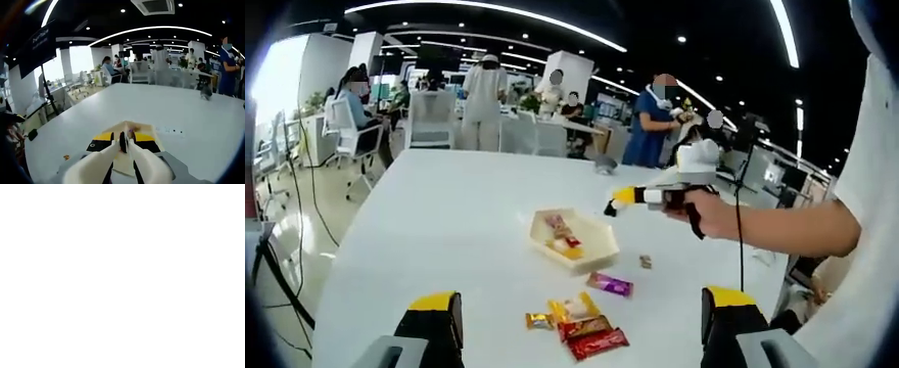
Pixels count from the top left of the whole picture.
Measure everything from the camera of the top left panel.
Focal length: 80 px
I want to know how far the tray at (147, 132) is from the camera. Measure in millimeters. 272 mm
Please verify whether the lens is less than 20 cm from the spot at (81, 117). no
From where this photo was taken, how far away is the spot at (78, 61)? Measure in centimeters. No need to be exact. 416 cm
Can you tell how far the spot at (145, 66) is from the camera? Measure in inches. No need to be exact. 67 in
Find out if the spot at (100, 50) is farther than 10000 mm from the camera no
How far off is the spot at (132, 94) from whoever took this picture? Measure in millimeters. 654 mm
